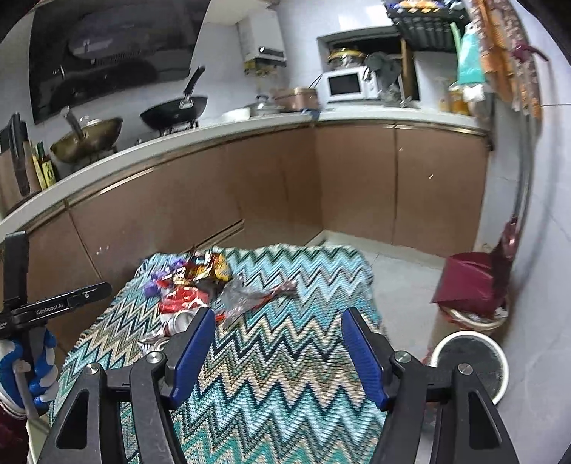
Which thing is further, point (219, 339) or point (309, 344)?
point (219, 339)

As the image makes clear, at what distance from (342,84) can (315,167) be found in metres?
0.78

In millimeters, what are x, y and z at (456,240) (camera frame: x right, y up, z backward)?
(864, -23, -938)

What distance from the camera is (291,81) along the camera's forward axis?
5.386ft

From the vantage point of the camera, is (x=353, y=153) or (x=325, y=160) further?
(x=325, y=160)

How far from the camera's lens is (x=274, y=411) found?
0.743 ft

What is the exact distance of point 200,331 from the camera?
88 mm

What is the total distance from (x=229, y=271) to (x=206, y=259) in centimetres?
5.4

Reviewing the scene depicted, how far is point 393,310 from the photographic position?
2.963 ft

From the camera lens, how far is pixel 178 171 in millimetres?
663

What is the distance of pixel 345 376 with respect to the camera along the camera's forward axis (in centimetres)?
25.8

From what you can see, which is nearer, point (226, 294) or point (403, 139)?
point (226, 294)

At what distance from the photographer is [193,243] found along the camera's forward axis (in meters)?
0.76

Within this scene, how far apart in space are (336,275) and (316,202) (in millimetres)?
925

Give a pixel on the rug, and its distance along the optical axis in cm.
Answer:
[301,348], 31.1 cm

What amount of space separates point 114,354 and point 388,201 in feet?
4.08

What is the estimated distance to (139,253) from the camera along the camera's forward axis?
0.60 metres

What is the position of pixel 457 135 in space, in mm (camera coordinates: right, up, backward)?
(745, 438, -738)

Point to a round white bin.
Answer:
(472, 360)

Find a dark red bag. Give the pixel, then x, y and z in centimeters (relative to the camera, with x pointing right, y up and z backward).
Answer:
[471, 287], at (58.4, -15.8, -53.7)
